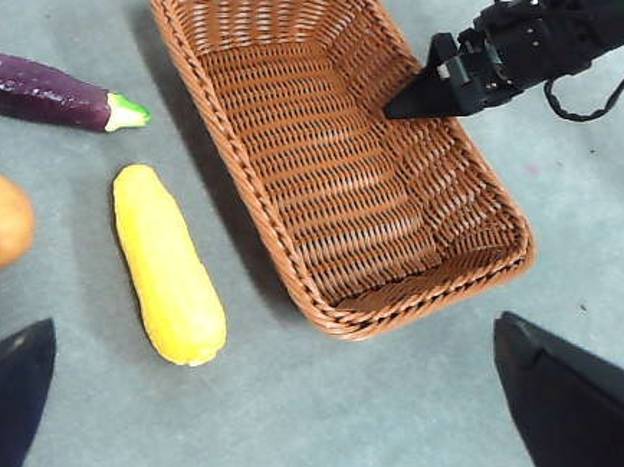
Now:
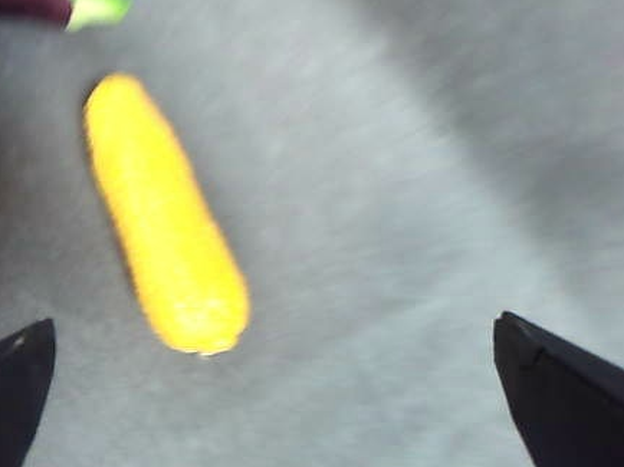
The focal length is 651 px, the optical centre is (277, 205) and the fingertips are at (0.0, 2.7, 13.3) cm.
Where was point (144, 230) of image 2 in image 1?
[150, 272]
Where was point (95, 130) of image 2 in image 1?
[119, 200]
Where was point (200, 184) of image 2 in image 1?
[194, 245]
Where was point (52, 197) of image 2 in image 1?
[84, 250]
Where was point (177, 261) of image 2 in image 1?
[174, 290]
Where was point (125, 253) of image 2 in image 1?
[135, 290]
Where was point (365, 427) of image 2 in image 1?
[318, 437]
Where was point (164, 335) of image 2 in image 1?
[161, 350]
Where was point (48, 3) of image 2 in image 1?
[93, 110]
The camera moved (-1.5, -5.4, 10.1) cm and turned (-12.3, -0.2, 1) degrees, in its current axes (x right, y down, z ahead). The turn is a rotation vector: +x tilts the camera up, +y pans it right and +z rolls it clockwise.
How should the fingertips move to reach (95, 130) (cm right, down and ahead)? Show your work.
Same point in image 1: (119, 200)
Lens distortion: small
Without the rotation = (119, 200) rotated by (12.3, 0.2, -1) degrees = (116, 61)
Shift in y = 61 - 130 = -69 px
Pixels from centre = 61 - 205 = -144 px
Depth = (focal length · move down - pixels from centre · move ahead) / shift = (651 · (-5.4) - (-144) · 10.1) / (-69) = (-3515.4 - (-1454.4)) / (-69) = -2061 / (-69) = 29.9 cm
Right of the camera = (x - centre x) · depth / focal length = (95 - 277) · 29.9 / 651 = -8.4 cm
Down from the camera = (y - centre y) · depth / focal length = (130 - 205) · 29.9 / 651 = -3.4 cm
From the fingertips = (right, down, depth) - fingertips = (-8.4, -3.4, 29.9) - (0.0, 2.7, 13.3) = (-8.4, -6.1, 16.6) cm
Would the fingertips close on that exact spot? no
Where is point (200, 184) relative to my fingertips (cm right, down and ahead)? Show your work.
Same point in image 1: (194, 245)
Lens distortion: small
Without the rotation = (194, 245) rotated by (12.3, 0.2, -1) degrees = (195, 106)
Shift in y = 106 - 184 = -78 px
Pixels from centre = 106 - 205 = -99 px
Depth = (focal length · move down - pixels from centre · move ahead) / shift = (651 · (-5.4) - (-99) · 10.1) / (-78) = (-3515.4 - (-999.9)) / (-78) = -2515.5 / (-78) = 32.2 cm
Right of the camera = (x - centre x) · depth / focal length = (200 - 277) · 32.2 / 651 = -3.8 cm
Down from the camera = (y - centre y) · depth / focal length = (184 - 205) · 32.2 / 651 = -1.0 cm
From the fingertips = (right, down, depth) - fingertips = (-3.8, -1.0, 32.2) - (0.0, 2.7, 13.3) = (-3.8, -3.7, 18.9) cm
Would the fingertips close on that exact spot? no
